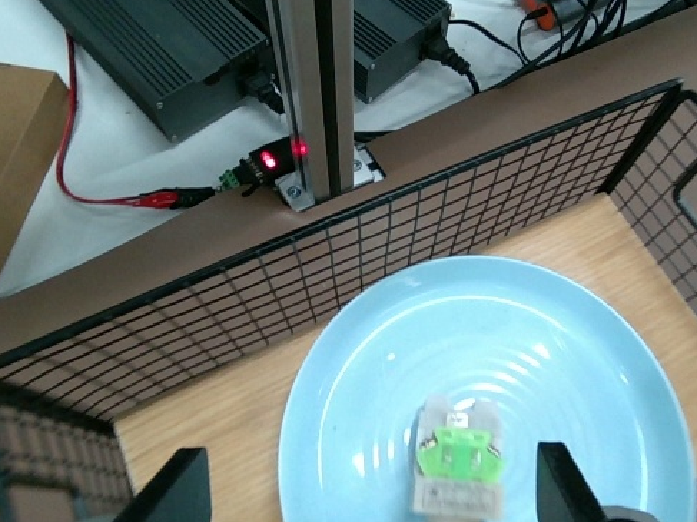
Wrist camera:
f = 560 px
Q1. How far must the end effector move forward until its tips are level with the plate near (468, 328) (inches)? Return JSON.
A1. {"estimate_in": 4.7}

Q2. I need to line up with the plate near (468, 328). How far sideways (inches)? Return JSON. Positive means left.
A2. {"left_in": -1.6}

